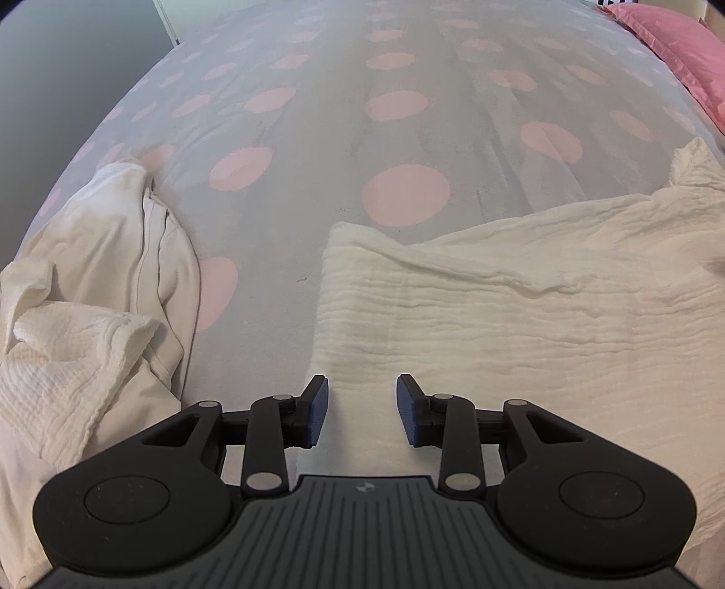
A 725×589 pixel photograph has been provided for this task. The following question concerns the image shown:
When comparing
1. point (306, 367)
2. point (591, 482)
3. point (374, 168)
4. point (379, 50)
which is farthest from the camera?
point (379, 50)

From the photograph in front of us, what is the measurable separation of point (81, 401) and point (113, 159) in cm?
47.9

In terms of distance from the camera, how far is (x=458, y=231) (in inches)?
8.99

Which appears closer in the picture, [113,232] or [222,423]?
[222,423]

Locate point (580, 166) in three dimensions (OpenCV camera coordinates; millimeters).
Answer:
(218, -138, 271)

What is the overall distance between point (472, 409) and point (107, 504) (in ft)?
0.324

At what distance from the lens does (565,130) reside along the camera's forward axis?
0.300 m

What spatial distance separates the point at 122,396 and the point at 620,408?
0.994ft

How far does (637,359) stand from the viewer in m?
0.158

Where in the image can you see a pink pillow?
(675, 45)

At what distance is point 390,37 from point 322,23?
0.237 meters

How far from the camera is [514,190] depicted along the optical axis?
0.856ft

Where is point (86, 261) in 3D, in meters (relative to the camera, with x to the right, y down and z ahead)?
(-0.273, -0.041, 0.249)

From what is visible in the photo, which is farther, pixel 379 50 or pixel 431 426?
pixel 379 50

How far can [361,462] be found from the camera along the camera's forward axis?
15.5 cm

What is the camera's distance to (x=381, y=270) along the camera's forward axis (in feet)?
0.600

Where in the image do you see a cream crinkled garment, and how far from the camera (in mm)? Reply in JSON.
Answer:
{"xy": [521, 317], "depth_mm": 184}

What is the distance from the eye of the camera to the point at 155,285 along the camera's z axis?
0.804ft

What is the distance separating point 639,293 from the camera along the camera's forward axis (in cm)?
18.1

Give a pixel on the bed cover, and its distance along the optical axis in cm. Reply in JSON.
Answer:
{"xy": [363, 113], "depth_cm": 34.0}
